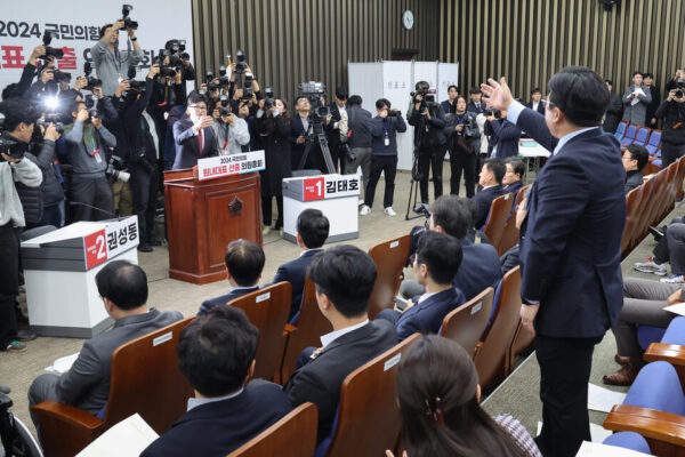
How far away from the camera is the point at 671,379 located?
69.8 inches

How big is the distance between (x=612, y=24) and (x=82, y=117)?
10.2 meters

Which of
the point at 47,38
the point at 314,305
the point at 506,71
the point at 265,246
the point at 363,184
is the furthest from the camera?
the point at 506,71

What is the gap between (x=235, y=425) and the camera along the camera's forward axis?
4.73ft

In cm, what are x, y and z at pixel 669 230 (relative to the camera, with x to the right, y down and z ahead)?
(207, 1, 382)

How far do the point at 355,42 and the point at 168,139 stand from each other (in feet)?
17.3

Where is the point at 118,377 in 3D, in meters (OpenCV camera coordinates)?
(-0.71, 0.47, 1.93)

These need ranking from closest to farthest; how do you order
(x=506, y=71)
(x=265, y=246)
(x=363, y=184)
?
(x=265, y=246)
(x=363, y=184)
(x=506, y=71)

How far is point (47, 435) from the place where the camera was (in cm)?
210

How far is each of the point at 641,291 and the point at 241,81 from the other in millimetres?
6271

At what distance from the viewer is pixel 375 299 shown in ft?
10.7

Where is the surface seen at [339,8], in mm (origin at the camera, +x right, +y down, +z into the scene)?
(-47, -3619, 9969)

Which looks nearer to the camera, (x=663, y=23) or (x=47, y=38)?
(x=47, y=38)

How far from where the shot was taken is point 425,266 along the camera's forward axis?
7.54 feet

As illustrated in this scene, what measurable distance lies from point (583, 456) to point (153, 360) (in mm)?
1350

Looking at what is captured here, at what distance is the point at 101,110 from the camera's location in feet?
16.8

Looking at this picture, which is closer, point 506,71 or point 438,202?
point 438,202

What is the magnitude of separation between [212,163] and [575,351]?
340 cm

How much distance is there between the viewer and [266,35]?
28.5 ft

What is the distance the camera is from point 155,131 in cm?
596

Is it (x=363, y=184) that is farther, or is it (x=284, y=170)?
(x=363, y=184)

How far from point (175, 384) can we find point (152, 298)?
247 cm

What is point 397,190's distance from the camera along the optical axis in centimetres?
895
